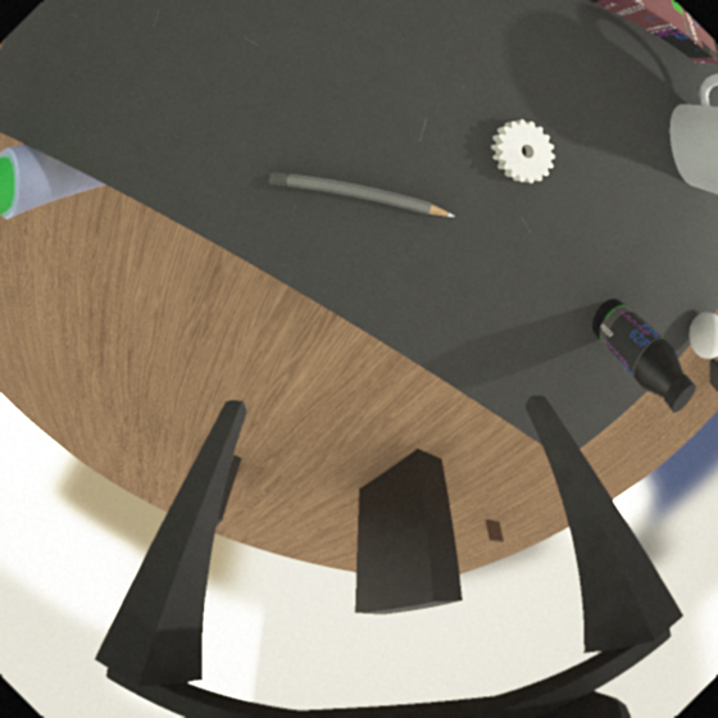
Comparing the gear with the bottle, the fingertips are nearer to the gear.
Comparing the surface at (107, 150) with the pencil, the fingertips are nearer to the pencil.
Comparing the surface at (337, 216) with the surface at (530, 328), the fingertips are nearer to the surface at (337, 216).
